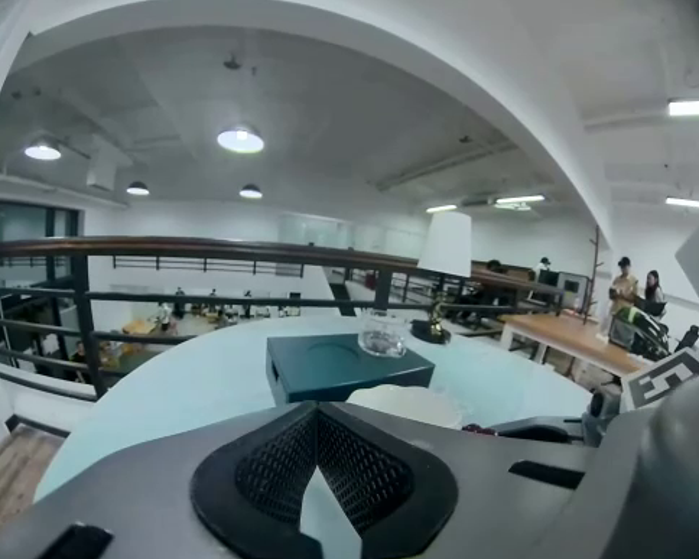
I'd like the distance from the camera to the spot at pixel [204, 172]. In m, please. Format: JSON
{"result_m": 4.206}

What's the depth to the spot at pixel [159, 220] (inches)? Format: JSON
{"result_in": 165.6}

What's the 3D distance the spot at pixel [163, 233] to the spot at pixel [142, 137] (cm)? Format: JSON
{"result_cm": 236.2}

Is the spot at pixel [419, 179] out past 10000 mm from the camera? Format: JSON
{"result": false}

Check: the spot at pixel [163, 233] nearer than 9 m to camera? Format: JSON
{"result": true}

